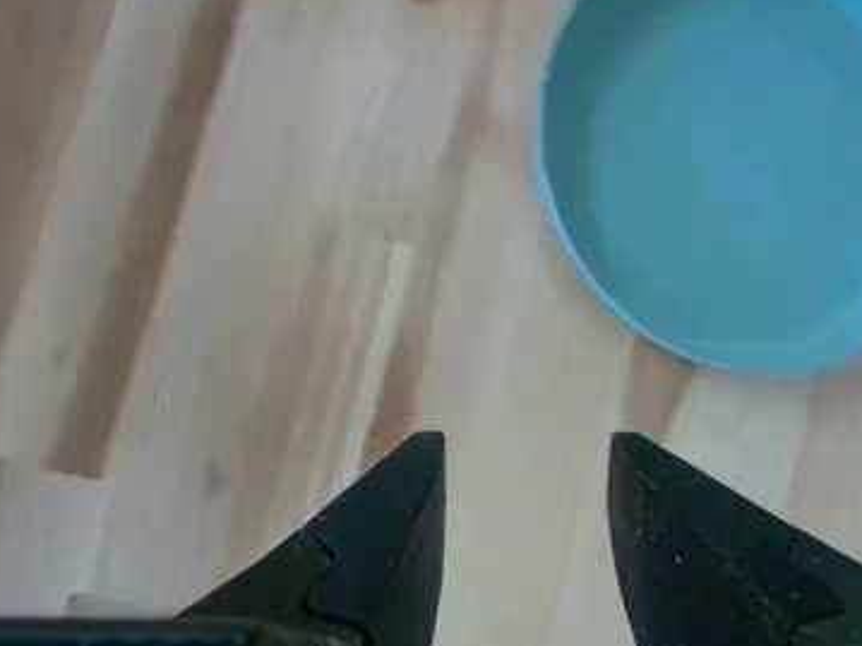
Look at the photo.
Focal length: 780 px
1. Is the teal plate near 747,135 located on the left relative to the gripper in this image?
no
2. What is the distance between the camera and the teal plate near 747,135? [m] Reply in plain English.
Its depth is about 0.324 m.
3. My camera shows the teal plate near 747,135; should I move up or down in this frame to point straight at it? Reply in plain English.
Head up to aim at the teal plate near 747,135.
